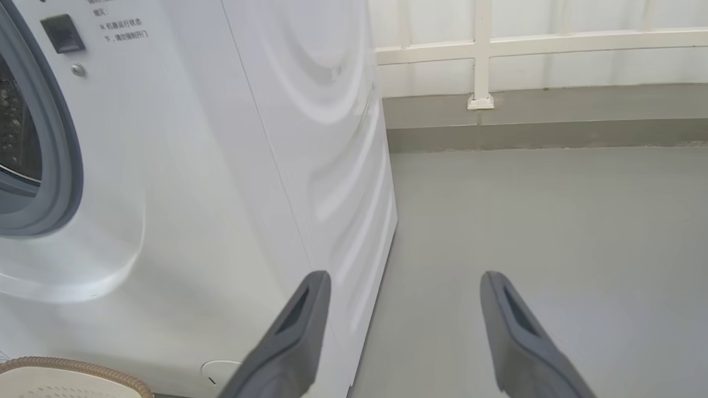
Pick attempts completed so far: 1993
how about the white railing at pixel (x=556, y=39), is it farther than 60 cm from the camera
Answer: yes
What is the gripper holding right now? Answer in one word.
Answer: Nothing
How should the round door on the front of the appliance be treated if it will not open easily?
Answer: Do not force it; check that the machine has stopped and the door is unlocked first.
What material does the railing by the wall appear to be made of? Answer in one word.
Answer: Metal
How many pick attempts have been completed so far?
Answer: 1993 pick attempts
